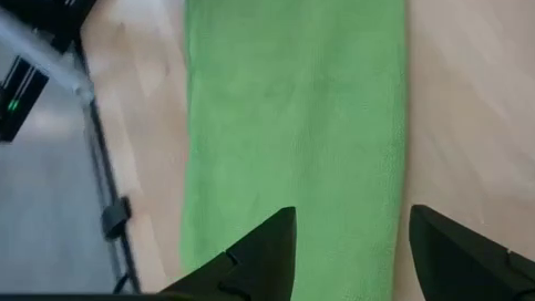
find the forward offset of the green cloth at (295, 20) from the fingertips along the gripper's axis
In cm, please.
18.1

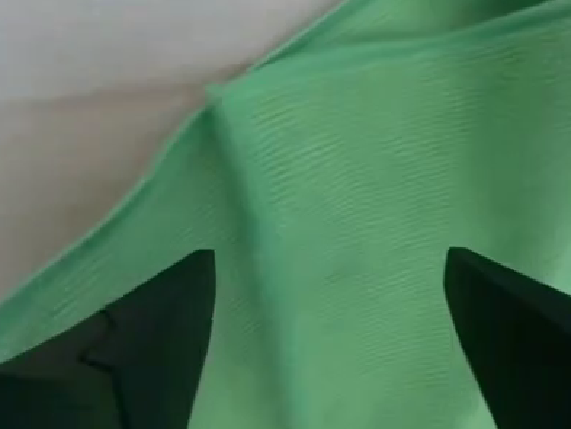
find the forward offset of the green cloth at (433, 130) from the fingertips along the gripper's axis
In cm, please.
4.5

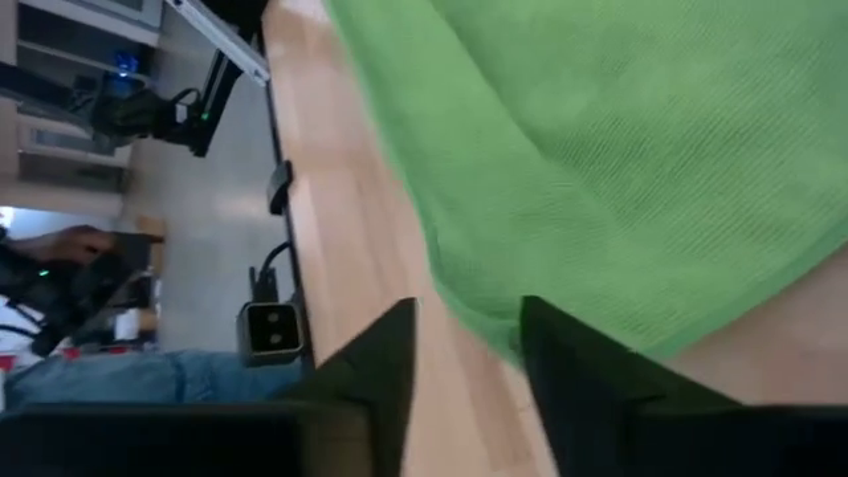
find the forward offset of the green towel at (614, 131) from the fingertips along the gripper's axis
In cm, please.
7.5

